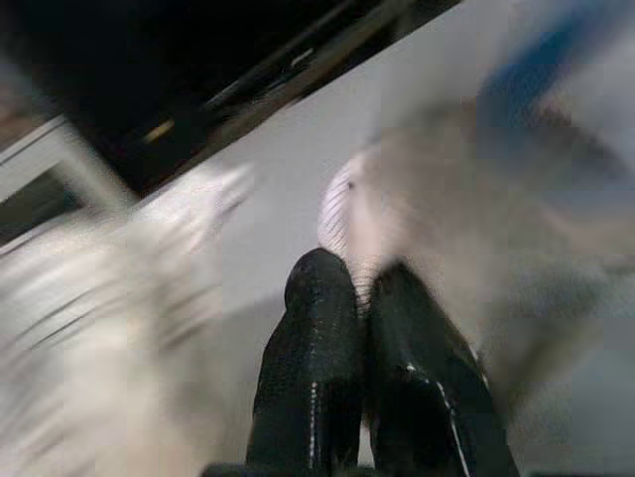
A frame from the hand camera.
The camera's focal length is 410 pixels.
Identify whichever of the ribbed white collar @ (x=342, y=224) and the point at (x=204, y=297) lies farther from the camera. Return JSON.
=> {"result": "point at (x=204, y=297)"}
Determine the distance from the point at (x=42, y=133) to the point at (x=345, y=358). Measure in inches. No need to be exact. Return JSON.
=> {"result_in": 43}
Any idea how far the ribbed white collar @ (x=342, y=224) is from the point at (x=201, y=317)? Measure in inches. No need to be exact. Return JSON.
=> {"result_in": 8}
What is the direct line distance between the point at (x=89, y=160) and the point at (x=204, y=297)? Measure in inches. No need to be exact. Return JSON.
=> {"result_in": 34}
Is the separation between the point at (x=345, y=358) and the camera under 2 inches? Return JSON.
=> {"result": false}
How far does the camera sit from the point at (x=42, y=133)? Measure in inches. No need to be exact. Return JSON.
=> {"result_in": 37}
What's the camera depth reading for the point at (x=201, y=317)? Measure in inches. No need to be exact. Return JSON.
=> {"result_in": 10}
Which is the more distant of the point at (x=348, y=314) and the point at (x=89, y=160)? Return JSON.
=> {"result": "point at (x=89, y=160)"}
